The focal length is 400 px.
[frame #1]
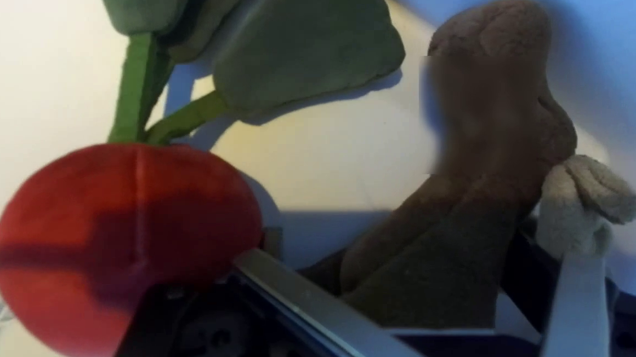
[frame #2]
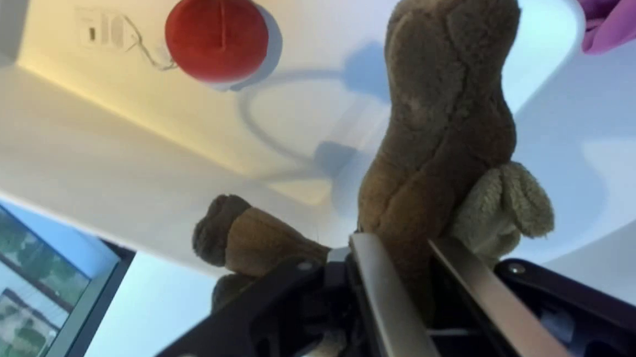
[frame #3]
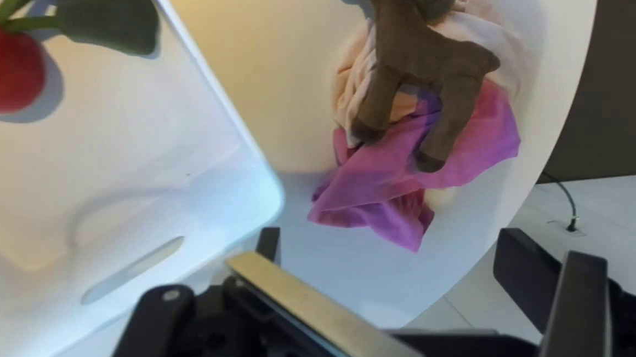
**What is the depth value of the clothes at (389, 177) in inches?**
16.0

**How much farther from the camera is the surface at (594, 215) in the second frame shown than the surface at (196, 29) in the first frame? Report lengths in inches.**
14.2

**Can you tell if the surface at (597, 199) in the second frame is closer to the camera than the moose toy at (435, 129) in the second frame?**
No.

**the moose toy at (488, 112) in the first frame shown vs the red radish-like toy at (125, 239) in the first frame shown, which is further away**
moose toy

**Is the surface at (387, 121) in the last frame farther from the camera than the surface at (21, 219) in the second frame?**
No.

